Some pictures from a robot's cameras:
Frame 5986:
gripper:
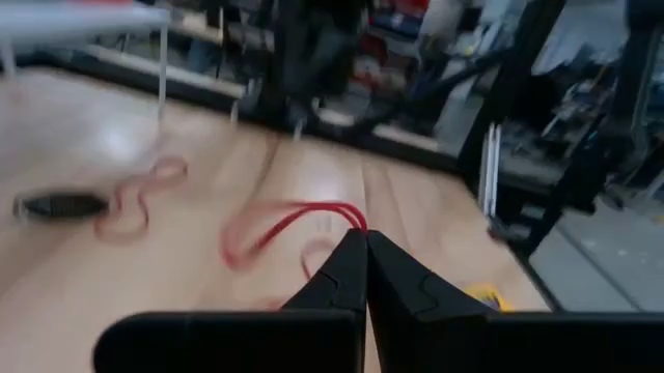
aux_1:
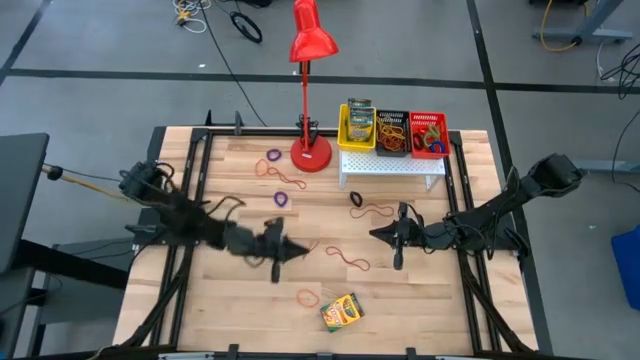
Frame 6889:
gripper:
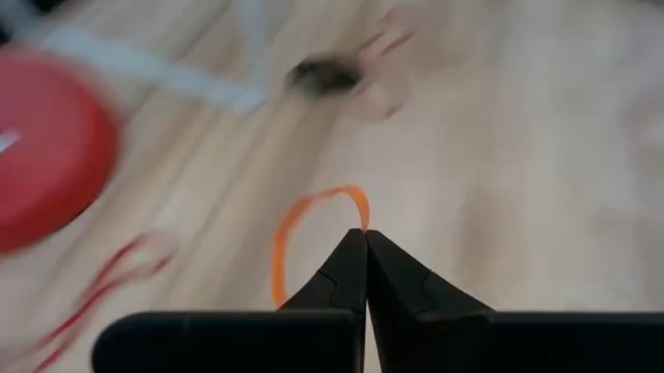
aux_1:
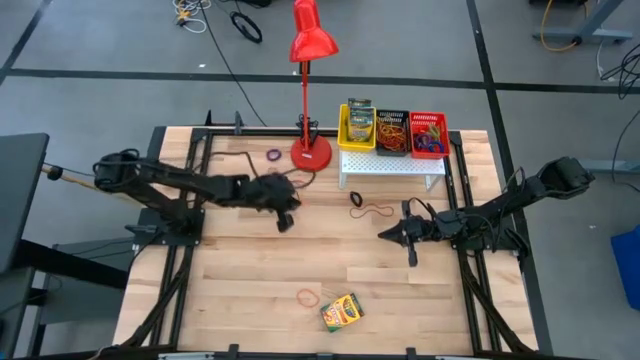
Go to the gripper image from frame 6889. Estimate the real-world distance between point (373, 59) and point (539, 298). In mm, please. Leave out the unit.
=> 229
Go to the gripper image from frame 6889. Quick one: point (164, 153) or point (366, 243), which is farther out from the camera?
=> point (164, 153)
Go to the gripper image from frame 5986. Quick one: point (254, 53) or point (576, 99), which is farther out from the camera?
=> point (576, 99)
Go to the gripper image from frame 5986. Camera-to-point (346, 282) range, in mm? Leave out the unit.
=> 70
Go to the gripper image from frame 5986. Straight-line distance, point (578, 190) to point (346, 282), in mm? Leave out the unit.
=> 727
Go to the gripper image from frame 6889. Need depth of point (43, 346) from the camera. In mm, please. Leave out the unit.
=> 171
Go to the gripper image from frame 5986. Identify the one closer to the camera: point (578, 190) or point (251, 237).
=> point (251, 237)
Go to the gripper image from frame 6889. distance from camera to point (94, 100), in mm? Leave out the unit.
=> 217
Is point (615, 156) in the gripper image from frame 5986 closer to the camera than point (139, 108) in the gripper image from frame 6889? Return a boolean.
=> False
